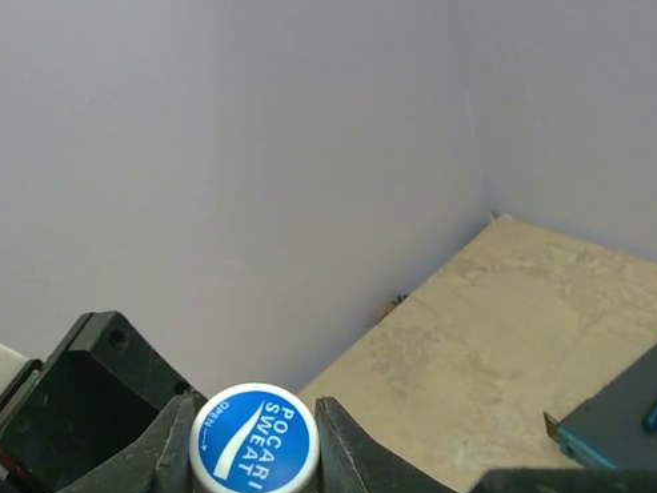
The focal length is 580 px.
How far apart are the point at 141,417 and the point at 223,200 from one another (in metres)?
0.463

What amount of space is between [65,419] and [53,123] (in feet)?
1.350

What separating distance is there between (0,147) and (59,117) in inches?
2.35

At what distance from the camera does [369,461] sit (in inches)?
3.66

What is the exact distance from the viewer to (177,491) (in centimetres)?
7.7

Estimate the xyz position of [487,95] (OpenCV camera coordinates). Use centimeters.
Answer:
(20.5, -19.8, 79.5)

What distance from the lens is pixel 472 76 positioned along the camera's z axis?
79.8 centimetres

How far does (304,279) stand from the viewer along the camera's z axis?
0.757m

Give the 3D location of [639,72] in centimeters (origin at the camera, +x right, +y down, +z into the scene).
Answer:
(31.3, -17.6, 62.9)

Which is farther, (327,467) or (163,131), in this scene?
(163,131)

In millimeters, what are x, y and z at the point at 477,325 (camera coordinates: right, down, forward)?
(188, 102, 760)

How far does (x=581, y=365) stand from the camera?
669 mm

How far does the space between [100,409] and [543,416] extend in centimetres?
54.5

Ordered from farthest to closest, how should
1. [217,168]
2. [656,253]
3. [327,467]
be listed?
[656,253] → [217,168] → [327,467]

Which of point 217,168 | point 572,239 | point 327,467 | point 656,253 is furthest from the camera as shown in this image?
point 572,239

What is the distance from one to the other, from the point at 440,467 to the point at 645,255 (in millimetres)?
371

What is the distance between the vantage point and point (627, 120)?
66.9cm

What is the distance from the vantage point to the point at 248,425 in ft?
0.385

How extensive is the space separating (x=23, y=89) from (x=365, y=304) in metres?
0.519

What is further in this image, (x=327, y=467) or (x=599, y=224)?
(x=599, y=224)

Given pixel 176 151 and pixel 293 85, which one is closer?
pixel 176 151

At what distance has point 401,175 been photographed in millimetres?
798

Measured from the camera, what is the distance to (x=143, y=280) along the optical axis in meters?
0.626
